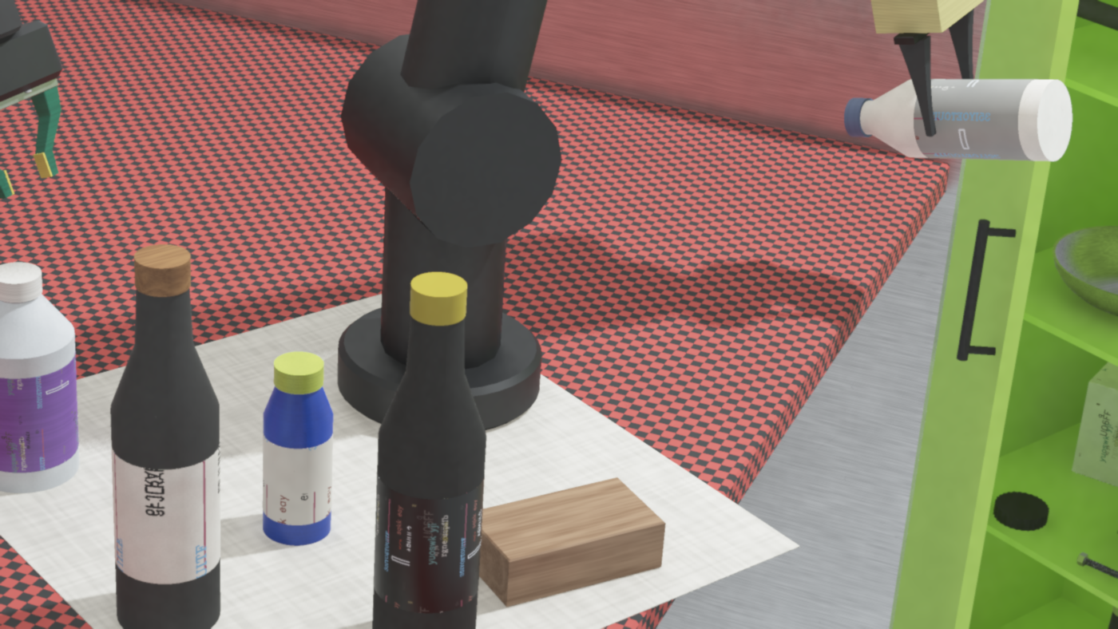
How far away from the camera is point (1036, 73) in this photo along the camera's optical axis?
6.707 ft

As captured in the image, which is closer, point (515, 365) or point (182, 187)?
point (515, 365)

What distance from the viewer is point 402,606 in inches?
49.98

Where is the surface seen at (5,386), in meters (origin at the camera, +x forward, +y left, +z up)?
(1.393, 0.341, -0.044)

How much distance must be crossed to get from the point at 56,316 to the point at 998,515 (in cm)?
137.3

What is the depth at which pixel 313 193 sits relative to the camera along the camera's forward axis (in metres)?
1.866

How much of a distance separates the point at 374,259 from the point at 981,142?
0.473 metres

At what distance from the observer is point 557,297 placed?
1.723m

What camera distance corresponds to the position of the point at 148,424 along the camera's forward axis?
4.047ft

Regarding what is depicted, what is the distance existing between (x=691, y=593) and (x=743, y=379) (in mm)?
720

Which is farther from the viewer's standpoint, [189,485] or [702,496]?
[702,496]

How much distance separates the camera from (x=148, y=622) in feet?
4.236

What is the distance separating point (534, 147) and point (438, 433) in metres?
0.299

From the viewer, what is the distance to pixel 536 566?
1345mm

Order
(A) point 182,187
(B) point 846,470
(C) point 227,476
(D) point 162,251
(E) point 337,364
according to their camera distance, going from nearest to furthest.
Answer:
(D) point 162,251 → (C) point 227,476 → (E) point 337,364 → (A) point 182,187 → (B) point 846,470

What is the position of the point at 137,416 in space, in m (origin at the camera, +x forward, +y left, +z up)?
(1.235, 0.230, -0.056)

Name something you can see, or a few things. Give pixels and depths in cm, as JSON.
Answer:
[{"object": "block", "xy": [568, 541], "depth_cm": 135.5}]

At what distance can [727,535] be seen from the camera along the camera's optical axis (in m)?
1.436
